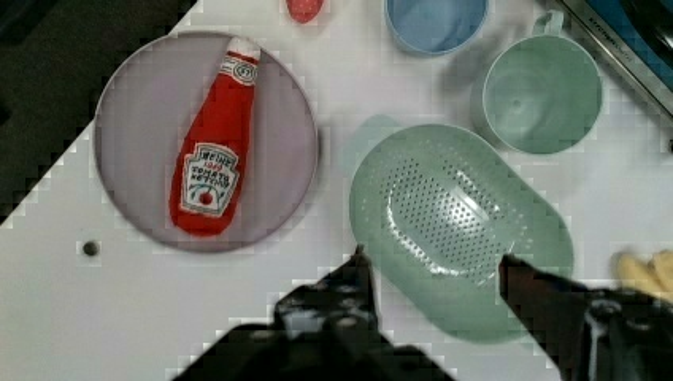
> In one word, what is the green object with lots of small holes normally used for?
Draining
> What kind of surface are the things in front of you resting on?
A white tabletop
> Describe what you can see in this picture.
Your black gripper is above a white surface that holds a red ketchup bottle on a round plate, a pale green strainer, a green cup and a blue container, with some yellowish objects at the right edge.
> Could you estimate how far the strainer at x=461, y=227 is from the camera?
55.0 cm.
